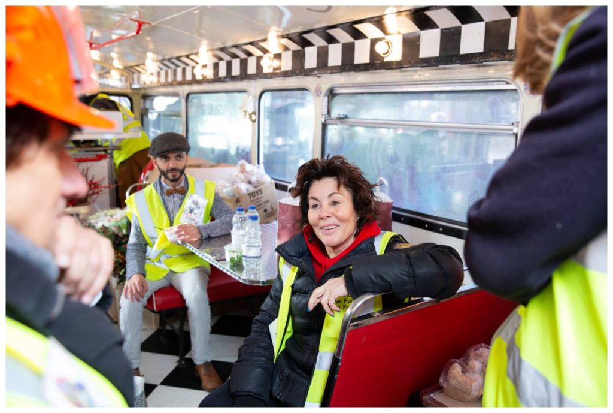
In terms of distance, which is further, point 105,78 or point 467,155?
point 105,78

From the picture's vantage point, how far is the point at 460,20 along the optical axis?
321 cm

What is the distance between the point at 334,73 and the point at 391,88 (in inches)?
29.2

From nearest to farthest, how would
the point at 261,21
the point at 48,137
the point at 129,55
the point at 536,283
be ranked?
1. the point at 48,137
2. the point at 536,283
3. the point at 261,21
4. the point at 129,55

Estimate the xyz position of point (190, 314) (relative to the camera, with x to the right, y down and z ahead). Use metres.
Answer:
(-0.77, 0.72, 3.25)

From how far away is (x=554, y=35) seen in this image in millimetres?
716

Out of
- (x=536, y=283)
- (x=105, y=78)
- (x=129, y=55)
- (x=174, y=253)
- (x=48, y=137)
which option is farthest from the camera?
(x=105, y=78)

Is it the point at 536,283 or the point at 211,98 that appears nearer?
the point at 536,283

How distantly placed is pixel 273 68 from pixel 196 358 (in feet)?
10.9

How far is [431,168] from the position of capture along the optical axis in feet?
12.7

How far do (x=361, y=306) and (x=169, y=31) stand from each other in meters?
4.30

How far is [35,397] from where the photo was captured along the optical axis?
597mm

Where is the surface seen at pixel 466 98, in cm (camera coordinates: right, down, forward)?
(114, -77, 349)

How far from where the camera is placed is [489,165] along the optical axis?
340 centimetres

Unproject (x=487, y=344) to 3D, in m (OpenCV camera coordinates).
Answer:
(0.73, 0.55, 1.97)

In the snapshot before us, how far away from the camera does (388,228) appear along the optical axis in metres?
3.51

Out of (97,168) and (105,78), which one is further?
(105,78)

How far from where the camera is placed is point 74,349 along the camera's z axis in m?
0.69

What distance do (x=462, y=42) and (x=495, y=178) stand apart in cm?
281

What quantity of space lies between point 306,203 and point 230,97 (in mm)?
5071

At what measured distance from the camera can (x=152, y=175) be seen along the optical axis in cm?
480

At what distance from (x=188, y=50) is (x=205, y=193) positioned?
11.2 feet

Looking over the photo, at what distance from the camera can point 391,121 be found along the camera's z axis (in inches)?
159
